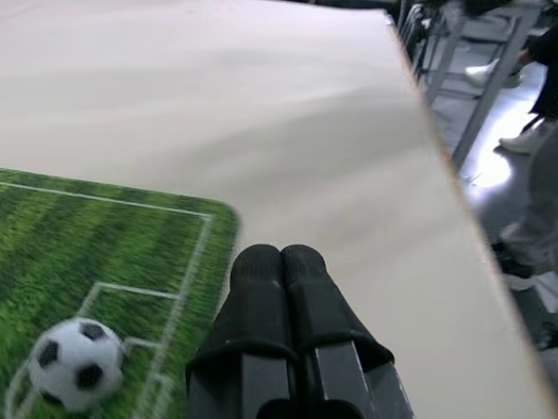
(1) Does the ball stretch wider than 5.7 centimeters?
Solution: No
